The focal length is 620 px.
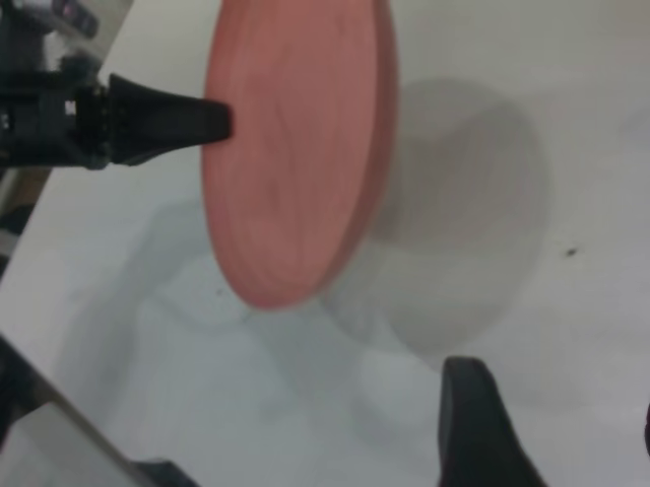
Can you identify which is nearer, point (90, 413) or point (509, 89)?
point (509, 89)

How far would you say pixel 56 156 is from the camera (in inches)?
13.88

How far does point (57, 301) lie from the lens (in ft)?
2.34

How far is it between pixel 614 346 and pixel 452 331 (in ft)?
0.30

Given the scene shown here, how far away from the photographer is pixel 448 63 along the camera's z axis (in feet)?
1.52

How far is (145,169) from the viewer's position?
694mm

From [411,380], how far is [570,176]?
6.13 inches

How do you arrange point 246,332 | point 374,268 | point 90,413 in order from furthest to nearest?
point 90,413
point 246,332
point 374,268

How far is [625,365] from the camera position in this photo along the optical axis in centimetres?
31.1

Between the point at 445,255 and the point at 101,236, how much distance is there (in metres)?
0.45

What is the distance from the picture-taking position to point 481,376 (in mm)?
113

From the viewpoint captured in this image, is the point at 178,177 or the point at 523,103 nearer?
the point at 523,103

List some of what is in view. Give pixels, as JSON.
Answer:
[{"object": "plate", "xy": [301, 141]}]

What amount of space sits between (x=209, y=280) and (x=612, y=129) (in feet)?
1.12

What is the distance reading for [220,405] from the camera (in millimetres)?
485

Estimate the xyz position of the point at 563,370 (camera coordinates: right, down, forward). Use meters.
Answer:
(0.129, 0.065, 0.329)

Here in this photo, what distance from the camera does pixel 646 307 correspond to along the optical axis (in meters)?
0.32

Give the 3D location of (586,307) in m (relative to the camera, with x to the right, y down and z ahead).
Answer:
(0.143, 0.032, 0.334)
